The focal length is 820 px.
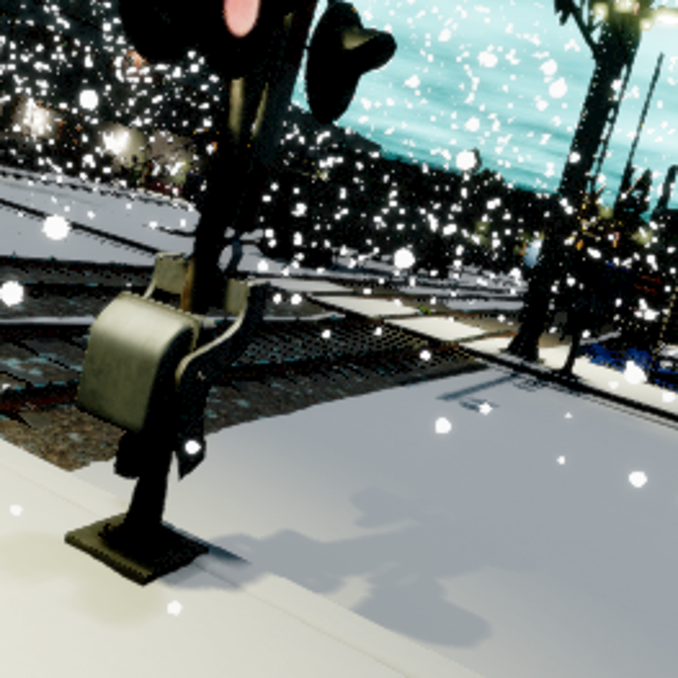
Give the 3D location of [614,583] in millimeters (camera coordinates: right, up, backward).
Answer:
(2653, -2371, -8091)

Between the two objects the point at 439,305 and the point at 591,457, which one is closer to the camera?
the point at 591,457

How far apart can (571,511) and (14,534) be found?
22.7 feet

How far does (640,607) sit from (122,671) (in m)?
5.27

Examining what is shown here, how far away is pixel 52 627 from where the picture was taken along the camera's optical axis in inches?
172

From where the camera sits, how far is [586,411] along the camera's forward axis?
57.9 ft

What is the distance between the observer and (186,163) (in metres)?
61.7

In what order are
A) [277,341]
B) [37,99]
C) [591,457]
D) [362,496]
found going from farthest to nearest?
[37,99]
[277,341]
[591,457]
[362,496]

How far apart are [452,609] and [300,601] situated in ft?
5.62

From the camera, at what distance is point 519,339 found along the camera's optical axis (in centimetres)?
2172

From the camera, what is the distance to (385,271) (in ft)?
163

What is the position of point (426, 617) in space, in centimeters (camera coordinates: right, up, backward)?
(66, -212, -630)

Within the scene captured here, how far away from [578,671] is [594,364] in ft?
63.4

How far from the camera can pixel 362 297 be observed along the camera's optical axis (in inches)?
1027

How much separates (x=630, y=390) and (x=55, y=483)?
17.4 metres

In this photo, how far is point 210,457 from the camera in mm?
8512

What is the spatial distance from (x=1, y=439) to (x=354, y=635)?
11.2 ft

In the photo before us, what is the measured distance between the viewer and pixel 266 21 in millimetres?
4588

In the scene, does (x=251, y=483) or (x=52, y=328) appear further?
(x=52, y=328)

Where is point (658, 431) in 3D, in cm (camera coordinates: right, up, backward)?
(664, -194, -1752)

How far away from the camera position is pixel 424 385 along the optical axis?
51.5 ft

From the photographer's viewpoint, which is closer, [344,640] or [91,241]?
[344,640]

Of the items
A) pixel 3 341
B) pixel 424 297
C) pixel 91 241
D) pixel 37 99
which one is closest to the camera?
pixel 3 341
